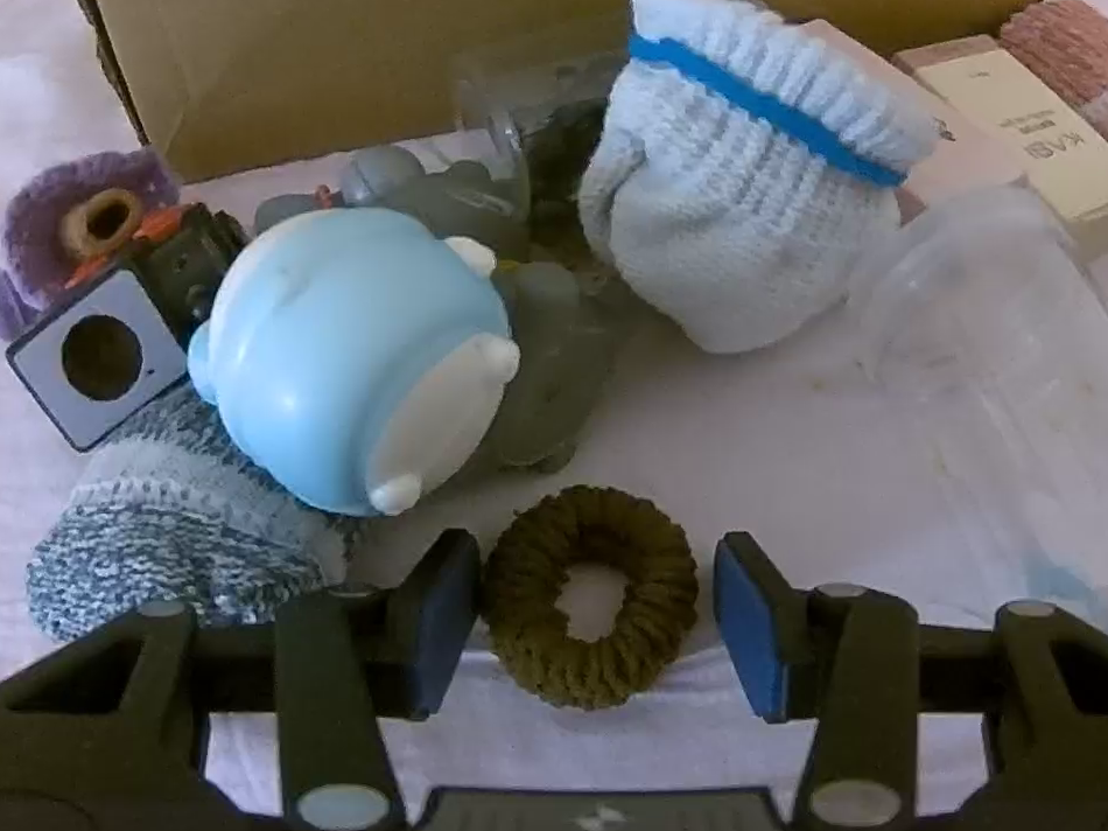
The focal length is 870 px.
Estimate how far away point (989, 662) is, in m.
0.087
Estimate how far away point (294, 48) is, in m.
0.208
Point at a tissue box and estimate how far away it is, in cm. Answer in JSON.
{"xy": [1098, 194], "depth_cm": 20.3}
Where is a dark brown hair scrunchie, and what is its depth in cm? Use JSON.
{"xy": [580, 526], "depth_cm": 15.3}
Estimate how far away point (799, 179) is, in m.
0.144
